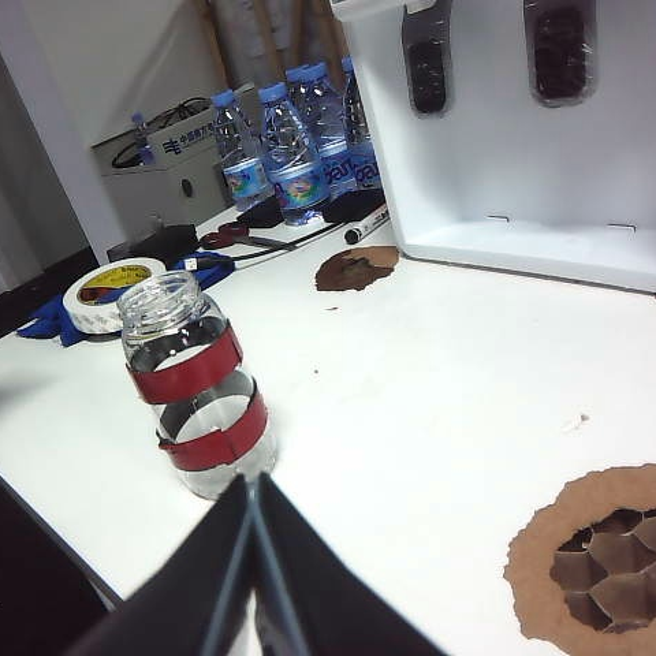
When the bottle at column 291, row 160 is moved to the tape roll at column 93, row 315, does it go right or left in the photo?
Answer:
left
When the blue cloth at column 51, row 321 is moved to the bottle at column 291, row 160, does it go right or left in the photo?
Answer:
right
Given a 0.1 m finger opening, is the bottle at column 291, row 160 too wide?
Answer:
no
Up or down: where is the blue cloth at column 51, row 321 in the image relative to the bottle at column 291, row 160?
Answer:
down
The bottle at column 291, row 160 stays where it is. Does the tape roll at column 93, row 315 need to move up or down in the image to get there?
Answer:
up
